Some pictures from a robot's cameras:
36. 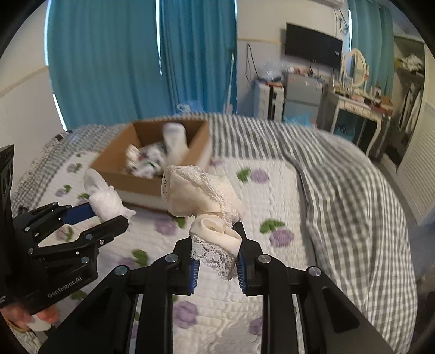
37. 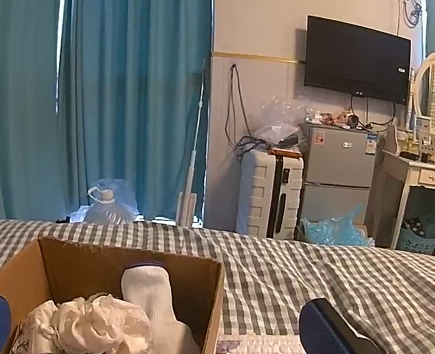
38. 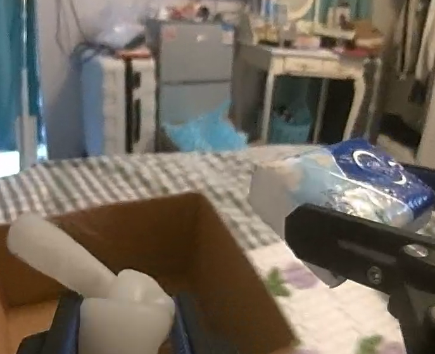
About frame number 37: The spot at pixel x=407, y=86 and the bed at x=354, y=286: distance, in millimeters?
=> Approximately 1792 millimetres.
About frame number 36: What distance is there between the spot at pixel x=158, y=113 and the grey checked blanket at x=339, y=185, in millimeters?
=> Approximately 1784 millimetres.
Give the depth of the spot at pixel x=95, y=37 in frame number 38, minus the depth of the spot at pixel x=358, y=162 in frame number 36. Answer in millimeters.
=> 1350 millimetres.
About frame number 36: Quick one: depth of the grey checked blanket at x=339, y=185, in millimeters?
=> Approximately 291 millimetres.
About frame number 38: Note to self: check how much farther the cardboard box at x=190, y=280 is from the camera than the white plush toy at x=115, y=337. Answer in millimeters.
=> Approximately 280 millimetres.
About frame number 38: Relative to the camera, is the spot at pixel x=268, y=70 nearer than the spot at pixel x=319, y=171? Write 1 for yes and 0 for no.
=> 0
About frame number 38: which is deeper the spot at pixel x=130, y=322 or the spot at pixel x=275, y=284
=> The spot at pixel x=275, y=284.
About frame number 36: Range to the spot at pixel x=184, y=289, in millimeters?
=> Approximately 63 millimetres.
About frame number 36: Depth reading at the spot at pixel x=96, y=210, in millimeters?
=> Approximately 132 millimetres.
